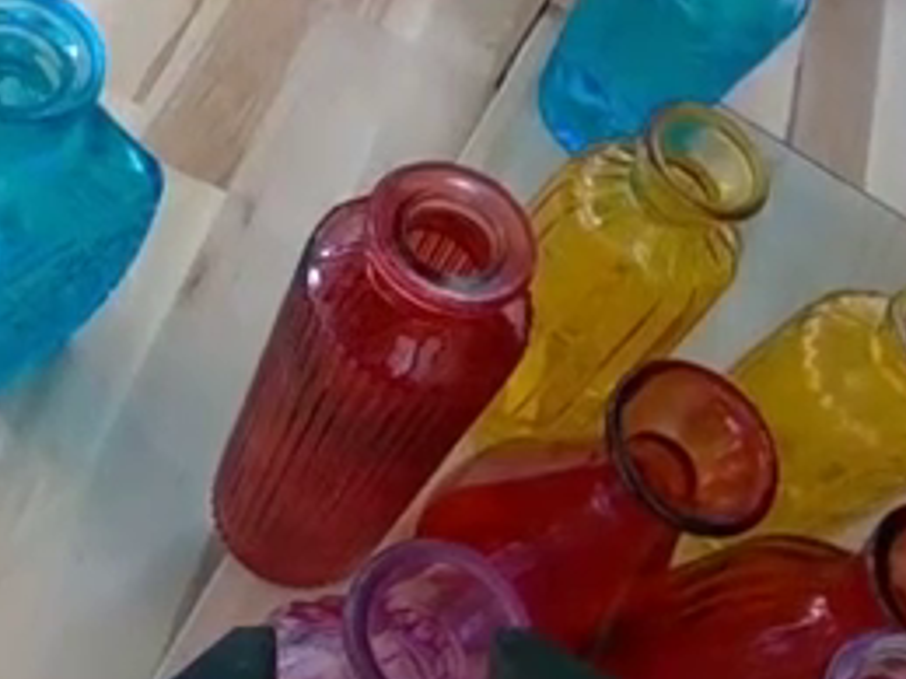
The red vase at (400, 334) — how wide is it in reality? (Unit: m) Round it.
0.05 meters

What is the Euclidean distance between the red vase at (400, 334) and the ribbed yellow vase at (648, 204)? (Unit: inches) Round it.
4 inches

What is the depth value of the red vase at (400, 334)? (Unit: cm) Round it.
24 centimeters

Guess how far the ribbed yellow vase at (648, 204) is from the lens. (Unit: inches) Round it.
11 inches

